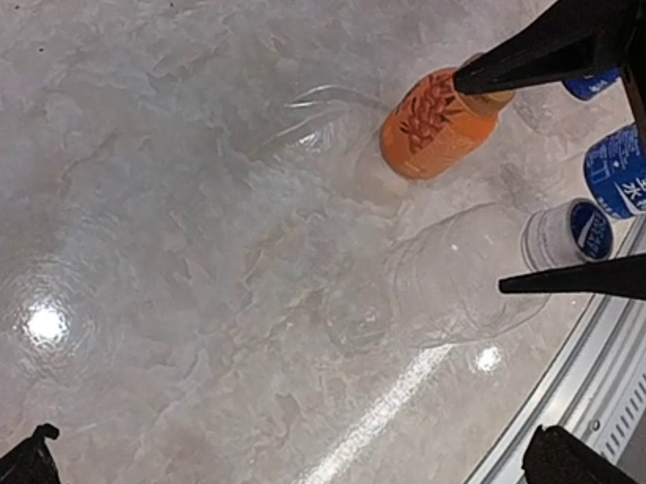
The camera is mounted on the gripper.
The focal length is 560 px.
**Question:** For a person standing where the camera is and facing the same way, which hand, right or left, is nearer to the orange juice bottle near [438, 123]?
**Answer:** right

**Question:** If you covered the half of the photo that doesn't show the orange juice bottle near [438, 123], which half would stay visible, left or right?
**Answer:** right

